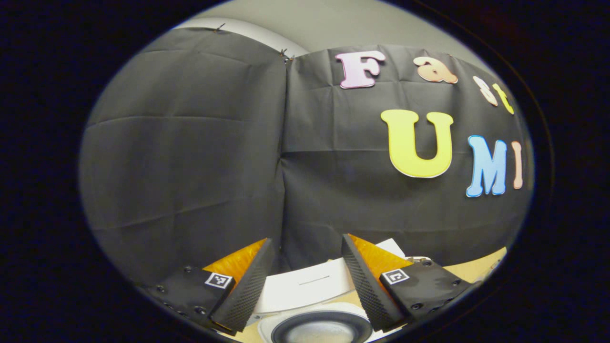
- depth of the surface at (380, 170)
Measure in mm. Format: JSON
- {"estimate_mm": 568}
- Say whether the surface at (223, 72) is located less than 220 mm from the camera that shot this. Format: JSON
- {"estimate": false}
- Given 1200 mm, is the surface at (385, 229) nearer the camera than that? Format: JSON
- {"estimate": true}
